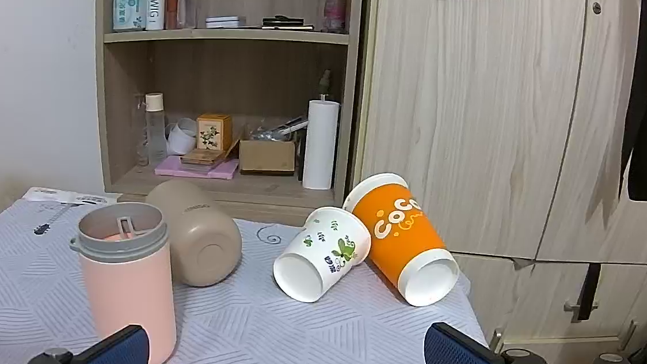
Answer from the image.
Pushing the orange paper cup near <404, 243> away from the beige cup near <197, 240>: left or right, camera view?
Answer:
right
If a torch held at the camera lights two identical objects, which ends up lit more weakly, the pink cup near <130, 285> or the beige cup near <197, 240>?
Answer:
the beige cup
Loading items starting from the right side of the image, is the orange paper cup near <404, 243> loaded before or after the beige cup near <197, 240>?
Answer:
before
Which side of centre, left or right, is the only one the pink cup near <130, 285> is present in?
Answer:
left
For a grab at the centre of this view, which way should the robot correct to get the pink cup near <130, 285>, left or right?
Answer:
left
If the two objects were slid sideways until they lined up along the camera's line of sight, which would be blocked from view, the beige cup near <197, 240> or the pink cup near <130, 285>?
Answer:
the beige cup
